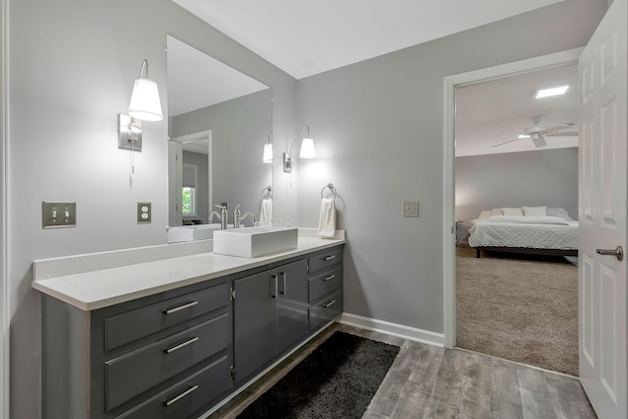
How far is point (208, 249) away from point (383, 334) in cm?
164

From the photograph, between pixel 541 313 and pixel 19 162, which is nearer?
pixel 19 162

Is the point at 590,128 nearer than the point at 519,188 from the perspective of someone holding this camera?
Yes

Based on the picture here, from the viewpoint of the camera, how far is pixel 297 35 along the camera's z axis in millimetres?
2252

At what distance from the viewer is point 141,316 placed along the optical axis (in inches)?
46.7

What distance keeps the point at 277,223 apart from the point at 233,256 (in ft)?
3.03

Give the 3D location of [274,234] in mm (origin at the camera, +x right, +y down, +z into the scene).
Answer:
(-267, 173, 2009)

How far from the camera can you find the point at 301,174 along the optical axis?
9.91 feet

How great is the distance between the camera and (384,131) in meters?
2.55

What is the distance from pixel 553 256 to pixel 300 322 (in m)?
6.16

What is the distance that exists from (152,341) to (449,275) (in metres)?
2.02

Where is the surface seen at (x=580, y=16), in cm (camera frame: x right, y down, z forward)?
(167, -121, 182)

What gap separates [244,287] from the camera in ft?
5.43

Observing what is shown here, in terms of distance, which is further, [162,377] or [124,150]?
[124,150]

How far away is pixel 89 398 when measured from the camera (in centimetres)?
104

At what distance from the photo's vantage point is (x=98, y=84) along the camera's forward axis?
1.53 meters

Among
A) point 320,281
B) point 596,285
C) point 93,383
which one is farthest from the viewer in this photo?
point 320,281

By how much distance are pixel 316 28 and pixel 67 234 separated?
2.05m

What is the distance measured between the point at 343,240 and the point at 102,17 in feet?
7.34

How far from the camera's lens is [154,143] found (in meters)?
1.78

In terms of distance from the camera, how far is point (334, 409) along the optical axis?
1.61 meters

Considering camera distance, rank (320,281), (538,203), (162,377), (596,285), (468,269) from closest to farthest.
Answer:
1. (162,377)
2. (596,285)
3. (320,281)
4. (468,269)
5. (538,203)

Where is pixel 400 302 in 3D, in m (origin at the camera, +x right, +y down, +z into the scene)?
(0.74, 0.80, 2.50)
